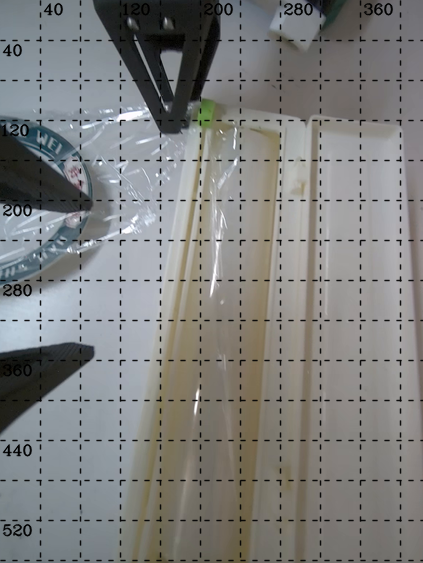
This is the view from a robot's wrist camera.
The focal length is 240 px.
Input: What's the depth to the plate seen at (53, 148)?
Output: It's roughly 10.1 in from the lens.
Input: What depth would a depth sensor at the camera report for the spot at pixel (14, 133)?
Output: 10.1 in or so.
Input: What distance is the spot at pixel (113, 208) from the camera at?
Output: 9.9 in, roughly.
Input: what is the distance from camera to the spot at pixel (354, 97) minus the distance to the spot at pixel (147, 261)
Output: 2.3 in more distance.
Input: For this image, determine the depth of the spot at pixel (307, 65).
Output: 12.0 in or so.
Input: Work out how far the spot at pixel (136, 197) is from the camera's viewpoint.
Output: Somewhere near 10.0 in.
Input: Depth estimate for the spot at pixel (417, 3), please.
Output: The depth is 13.5 in.
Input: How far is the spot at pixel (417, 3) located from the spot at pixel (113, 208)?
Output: It comes to 20.4 in.
